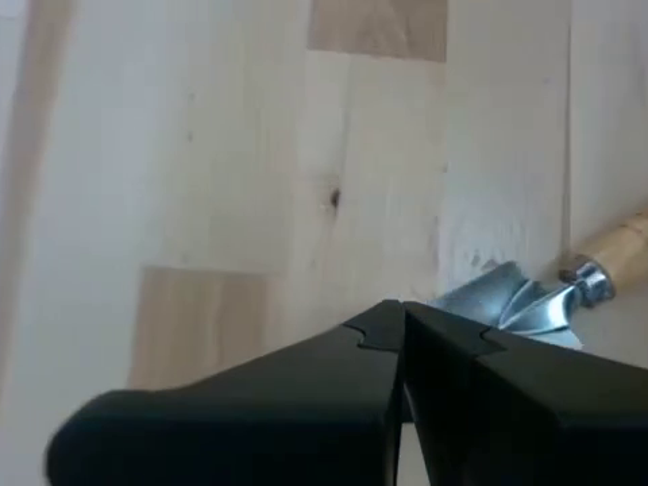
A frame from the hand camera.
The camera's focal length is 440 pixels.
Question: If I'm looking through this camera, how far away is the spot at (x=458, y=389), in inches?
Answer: 2.4 in from the camera.

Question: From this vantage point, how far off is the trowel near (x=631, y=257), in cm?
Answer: Looks like 12.5 cm.

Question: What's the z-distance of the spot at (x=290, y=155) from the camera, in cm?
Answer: Around 13.9 cm.

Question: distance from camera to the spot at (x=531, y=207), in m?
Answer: It's about 0.137 m away.

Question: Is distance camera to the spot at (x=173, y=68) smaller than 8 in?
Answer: yes

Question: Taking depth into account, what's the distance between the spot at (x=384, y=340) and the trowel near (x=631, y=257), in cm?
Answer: I'd say 10.5 cm.

